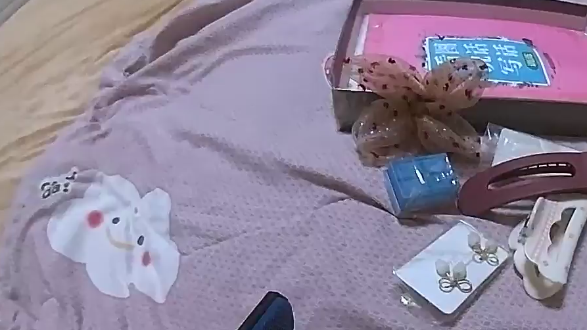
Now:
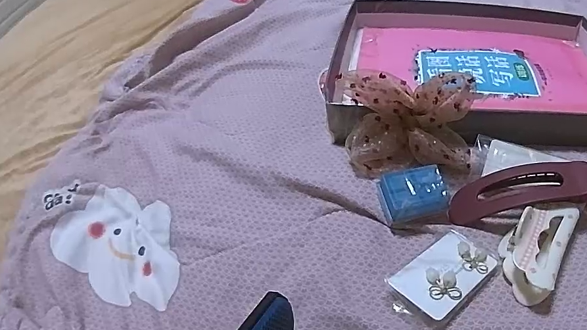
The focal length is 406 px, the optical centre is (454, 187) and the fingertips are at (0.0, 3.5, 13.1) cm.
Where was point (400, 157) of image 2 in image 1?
[408, 144]
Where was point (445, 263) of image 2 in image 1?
[454, 255]
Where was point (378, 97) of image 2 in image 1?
[387, 83]
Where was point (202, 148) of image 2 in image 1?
[202, 133]
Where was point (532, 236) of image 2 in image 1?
[544, 227]
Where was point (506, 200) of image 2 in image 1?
[517, 190]
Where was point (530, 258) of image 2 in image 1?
[542, 250]
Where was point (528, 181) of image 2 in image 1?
[540, 171]
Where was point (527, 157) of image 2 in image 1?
[538, 147]
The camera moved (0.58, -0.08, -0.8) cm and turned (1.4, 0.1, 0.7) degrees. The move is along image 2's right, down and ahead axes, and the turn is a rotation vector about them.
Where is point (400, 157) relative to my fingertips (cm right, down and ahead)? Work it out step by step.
Match in image 1: (408, 144)
Lens distortion: small
Corrected for the turn = (408, 144) rotated by (-1.4, -0.1, -0.7) degrees = (407, 155)
Disparity in x = 407 - 400 = 7 px, too small to triangulate
Depth ~ 29.6 cm
Right of the camera = (x - centre x) * depth / focal length = (400 - 454) * 29.6 / 406 = -3.9 cm
Down from the camera = (y - centre y) * depth / focal length = (157 - 187) * 29.6 / 406 = -2.2 cm
From the fingertips = (right, down, depth) - fingertips = (-3.9, -2.2, 29.6) - (0.0, 3.5, 13.1) = (-3.9, -5.7, 16.5) cm
Between the fingers? no
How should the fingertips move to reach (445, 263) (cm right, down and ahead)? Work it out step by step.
Match in image 1: (454, 255)
Lens distortion: small
Corrected for the turn = (454, 255) rotated by (-1.4, -0.1, -0.7) degrees = (454, 265)
Disparity in x = 454 - 445 = 9 px, too small to triangulate
Depth ~ 24.7 cm
Right of the camera = (x - centre x) * depth / focal length = (445 - 454) * 24.7 / 406 = -0.5 cm
Down from the camera = (y - centre y) * depth / focal length = (263 - 187) * 24.7 / 406 = 4.6 cm
From the fingertips = (right, down, depth) - fingertips = (-0.5, 4.6, 24.7) - (0.0, 3.5, 13.1) = (-0.5, 1.1, 11.6) cm
Between the fingers? no
